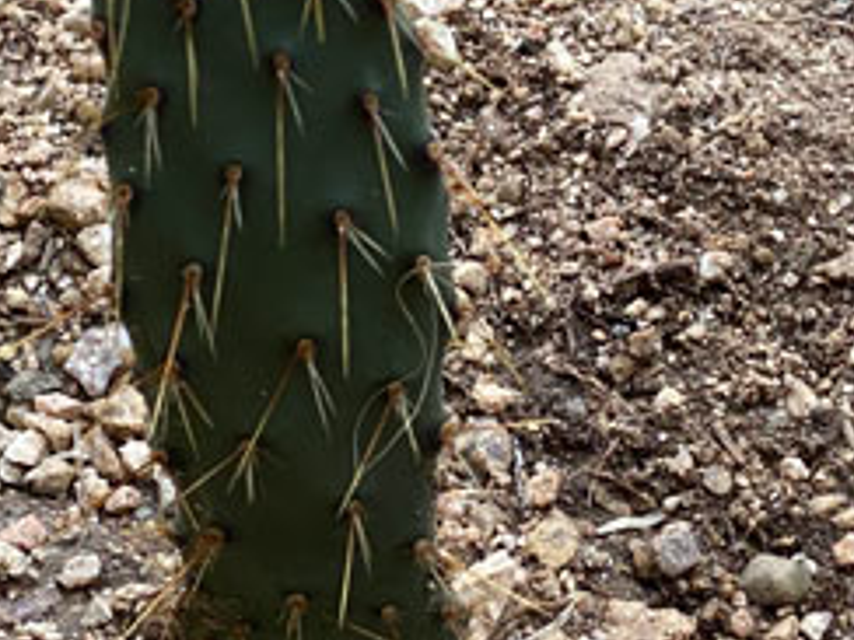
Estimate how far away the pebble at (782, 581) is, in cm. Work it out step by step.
Edges: (739, 581), (814, 581)
True size ≈ 6.1 cm
Apparent size = 814 - 739 = 75 px
Focal length ≈ 3040 px
Distance = focal length · true size / apparent size = 3040 · 6.1 / 75 = 247.3 cm
